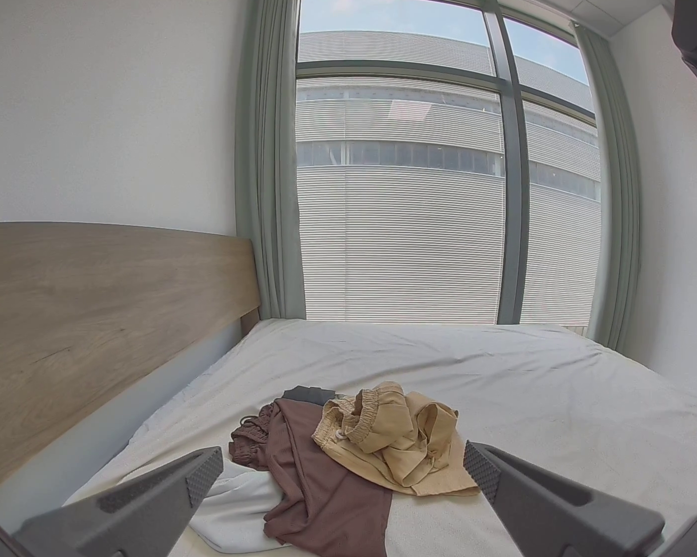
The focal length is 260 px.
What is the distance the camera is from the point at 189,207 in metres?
0.92

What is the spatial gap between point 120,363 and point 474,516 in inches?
30.94

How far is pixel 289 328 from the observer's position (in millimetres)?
1289

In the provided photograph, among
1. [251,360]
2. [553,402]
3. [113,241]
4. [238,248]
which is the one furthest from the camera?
[238,248]

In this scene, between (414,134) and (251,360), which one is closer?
(251,360)

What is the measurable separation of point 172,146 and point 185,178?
14.0 centimetres

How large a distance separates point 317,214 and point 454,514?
1532 millimetres

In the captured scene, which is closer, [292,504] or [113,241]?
[292,504]

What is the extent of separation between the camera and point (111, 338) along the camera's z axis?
0.44 metres

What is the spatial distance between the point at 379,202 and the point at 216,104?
3.432ft

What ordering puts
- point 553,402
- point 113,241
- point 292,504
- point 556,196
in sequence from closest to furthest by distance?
1. point 292,504
2. point 113,241
3. point 553,402
4. point 556,196

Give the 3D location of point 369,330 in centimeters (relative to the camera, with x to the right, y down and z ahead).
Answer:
(10.7, 26.6, 131.1)

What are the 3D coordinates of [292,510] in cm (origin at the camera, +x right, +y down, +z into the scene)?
(-7.7, 32.2, 26.7)

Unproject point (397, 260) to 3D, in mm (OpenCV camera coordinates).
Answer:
(300, -115, 1589)

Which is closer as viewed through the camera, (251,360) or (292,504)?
(292,504)

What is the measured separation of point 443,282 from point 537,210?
819mm

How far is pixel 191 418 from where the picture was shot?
49.6 centimetres

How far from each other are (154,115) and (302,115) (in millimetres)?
1070

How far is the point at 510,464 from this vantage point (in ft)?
0.20

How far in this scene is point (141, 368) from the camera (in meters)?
0.51

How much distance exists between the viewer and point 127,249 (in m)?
0.53

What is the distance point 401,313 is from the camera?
5.281 ft

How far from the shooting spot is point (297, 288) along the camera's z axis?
58.26 inches
